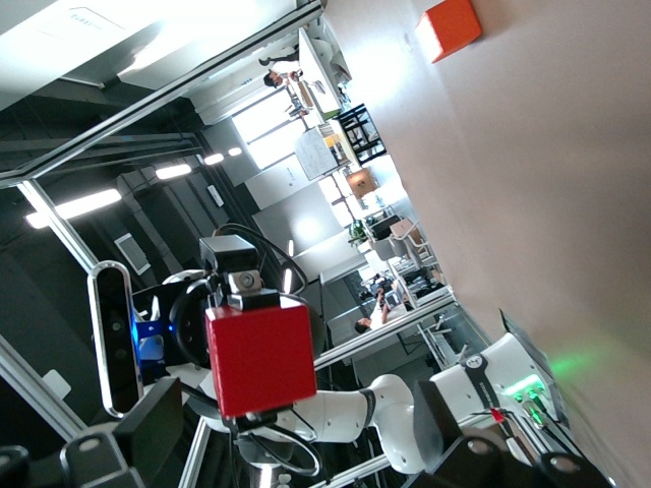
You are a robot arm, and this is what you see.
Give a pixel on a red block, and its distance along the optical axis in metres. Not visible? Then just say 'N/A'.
(x=260, y=356), 0.244 m
